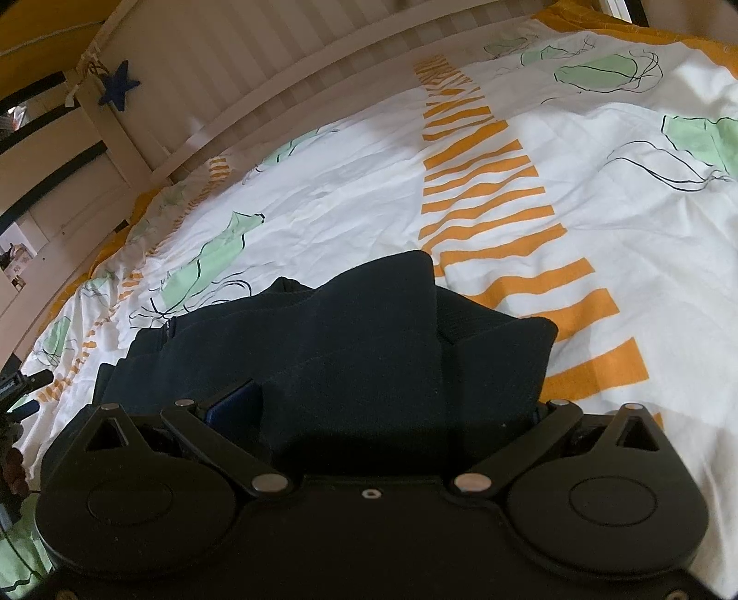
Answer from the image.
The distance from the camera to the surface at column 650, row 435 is 6.3 cm.
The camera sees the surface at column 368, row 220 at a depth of 29.2 cm.
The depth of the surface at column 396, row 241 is 24.2 cm.
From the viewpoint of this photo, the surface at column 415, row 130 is 41.4 cm away.
